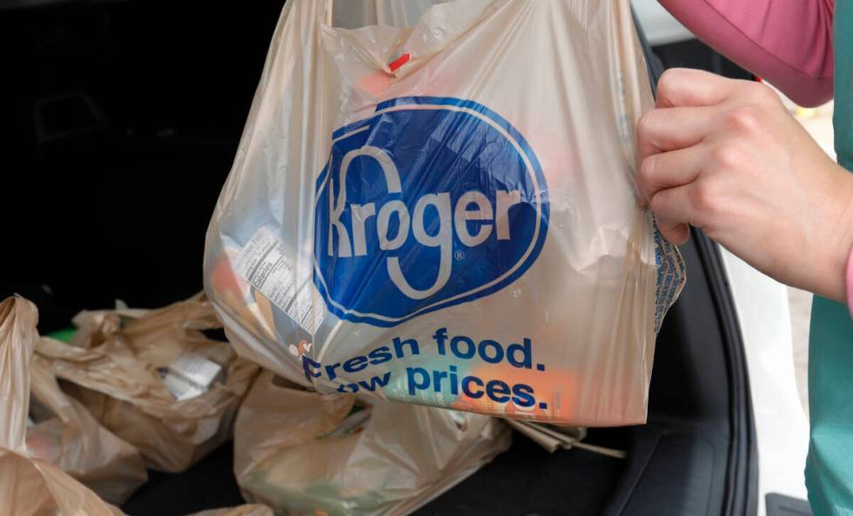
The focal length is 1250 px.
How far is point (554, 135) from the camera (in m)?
1.011
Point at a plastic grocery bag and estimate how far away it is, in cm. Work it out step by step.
Position in the image: (151, 383)
Edge pixels: (42, 339), (235, 412)
Span in the image = sqrt((235 - 42)**2 + (412 - 339)**2) = 206 px
True span ~ 27.0 cm
Distance from the camera = focal length * true span / span in the image = 1250 * 27.0 / 206 = 163.8 cm
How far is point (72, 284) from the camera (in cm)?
210.7
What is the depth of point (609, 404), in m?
1.041
